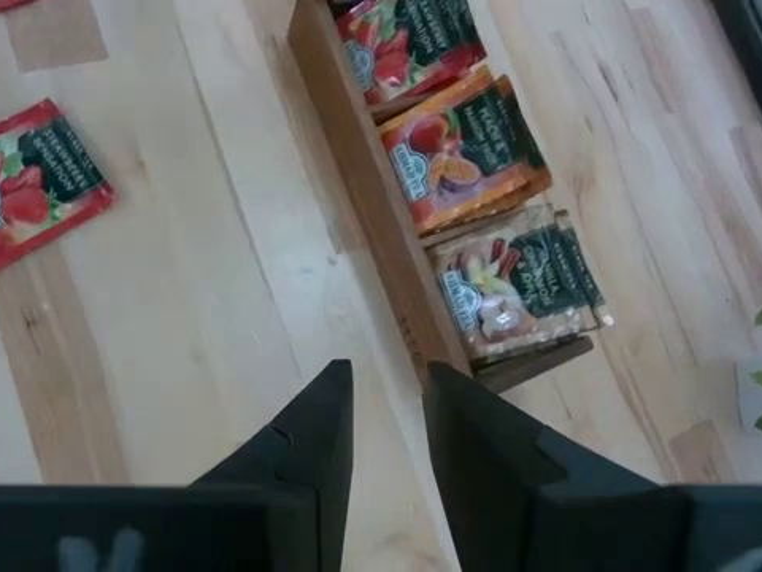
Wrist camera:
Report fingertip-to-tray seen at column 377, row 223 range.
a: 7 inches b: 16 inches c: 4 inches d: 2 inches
a
